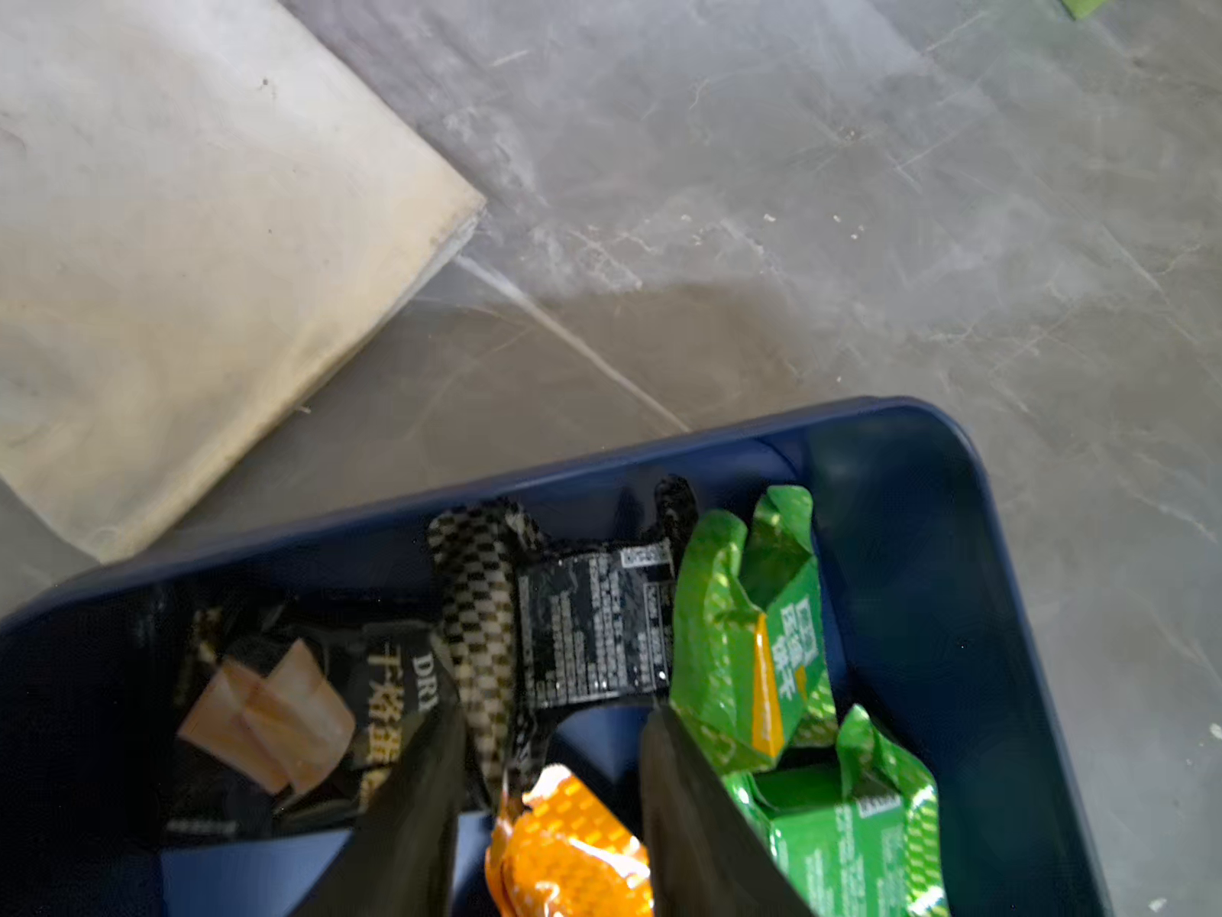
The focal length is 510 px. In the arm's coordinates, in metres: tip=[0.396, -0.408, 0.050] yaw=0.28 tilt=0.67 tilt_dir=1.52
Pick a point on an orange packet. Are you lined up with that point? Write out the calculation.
Orange packet: pixel (569, 843)
Going straight down, the gripper lands at: (519, 699)
Offset right in the image ≈ 0.014 m
Offset up in the image ≈ -0.032 m
Image right, in the arm's axes = (cos(yaw), sin(yaw)) = (cos(0.28), sin(0.28)) = (0.961, 0.276)
Image up, in the arm's axes = (-sin(yaw), cos(yaw)) = (-0.276, 0.961)
Move = offset right * image right + offset up * image up = 0.014 * (0.961, 0.276) + (-0.032) * (-0.276, 0.961) = (0.022, -0.027) m
Target = tip + move = (0.396, -0.408) + (0.022, -0.027) = (0.418, -0.435) m
Distance to move = sqrt(0.022^2 + (-0.027)^2) = 0.035 m
Lined up (within 0.02 m)? 0.035 >= 0.02, so no
